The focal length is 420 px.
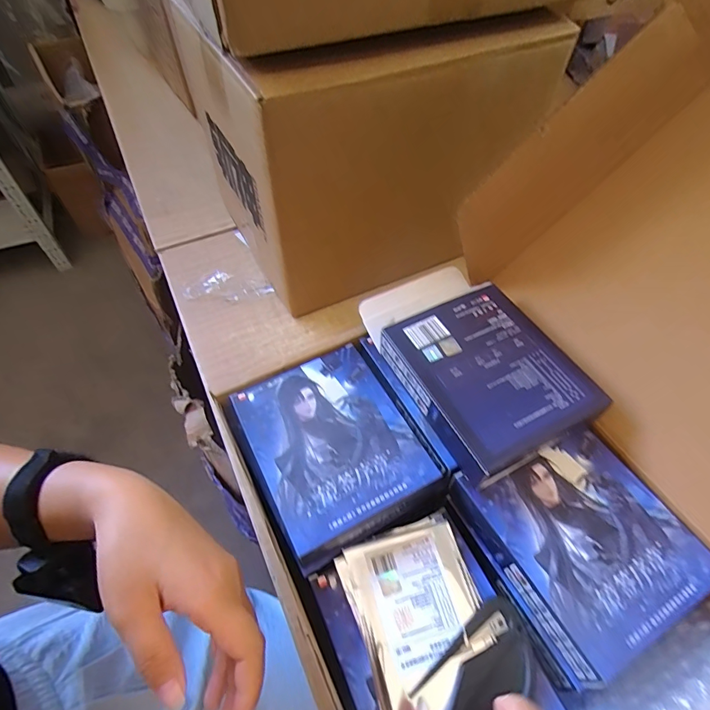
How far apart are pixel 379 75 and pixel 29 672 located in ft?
1.802

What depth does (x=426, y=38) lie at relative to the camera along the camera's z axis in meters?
0.308

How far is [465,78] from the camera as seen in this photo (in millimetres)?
322

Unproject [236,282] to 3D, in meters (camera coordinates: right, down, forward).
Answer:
(-0.145, -0.088, 0.510)

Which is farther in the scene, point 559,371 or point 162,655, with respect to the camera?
point 559,371

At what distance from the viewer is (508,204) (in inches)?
11.69

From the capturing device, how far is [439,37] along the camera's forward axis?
312 mm

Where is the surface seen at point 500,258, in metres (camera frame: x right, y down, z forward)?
(0.117, -0.078, 0.337)

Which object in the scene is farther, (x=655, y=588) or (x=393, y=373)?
(x=393, y=373)

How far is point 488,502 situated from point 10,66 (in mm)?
2569

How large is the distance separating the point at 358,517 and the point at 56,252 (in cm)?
179.3

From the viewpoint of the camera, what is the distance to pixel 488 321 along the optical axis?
0.992ft

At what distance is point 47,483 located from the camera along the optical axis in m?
0.260

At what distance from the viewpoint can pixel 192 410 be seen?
0.559 meters

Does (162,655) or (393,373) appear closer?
(162,655)

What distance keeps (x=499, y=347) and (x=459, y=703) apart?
0.672ft

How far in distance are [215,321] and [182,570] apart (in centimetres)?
30.1

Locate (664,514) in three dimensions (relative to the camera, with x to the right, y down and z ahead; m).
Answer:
(0.187, 0.096, 0.253)

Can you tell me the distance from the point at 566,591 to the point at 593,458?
0.281ft

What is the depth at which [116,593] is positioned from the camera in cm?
21.4

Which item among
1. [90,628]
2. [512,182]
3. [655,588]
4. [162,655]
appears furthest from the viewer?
[90,628]

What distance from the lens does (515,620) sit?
0.240 metres

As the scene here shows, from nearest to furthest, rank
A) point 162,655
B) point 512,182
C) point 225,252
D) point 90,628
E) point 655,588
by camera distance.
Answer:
point 162,655 < point 655,588 < point 512,182 < point 90,628 < point 225,252
